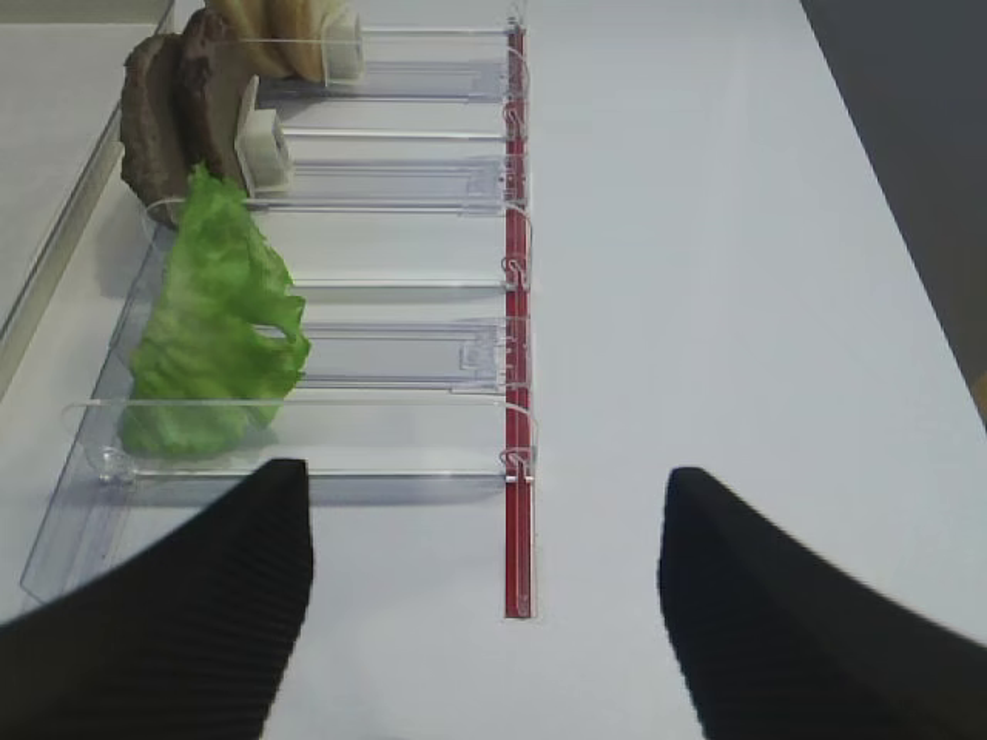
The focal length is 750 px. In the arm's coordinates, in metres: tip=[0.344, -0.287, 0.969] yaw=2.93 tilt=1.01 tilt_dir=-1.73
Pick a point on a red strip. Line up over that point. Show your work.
Red strip: pixel (520, 401)
Where the gripper would land: (530, 709)
Offset right in the picture ≈ -0.002 m
Offset up in the picture ≈ 0.125 m
Picture right, in the arm's axes = (cos(yaw), sin(yaw)) = (cos(2.93), sin(2.93)) = (-0.978, 0.210)
Picture up, in the arm's axes = (-sin(yaw), cos(yaw)) = (-0.210, -0.978)
Move = offset right × picture right + offset up × picture up = -0.002 × (-0.978, 0.210) + 0.125 × (-0.210, -0.978) = (-0.024, -0.123) m
New position = tip + move = (0.344, -0.287) + (-0.024, -0.123) = (0.320, -0.410) m
Length of the move = √((-0.024)² + (-0.123)²) = 0.125 m
Lined up before the move (within 0.02 m)? 0.125 ≥ 0.02, so no
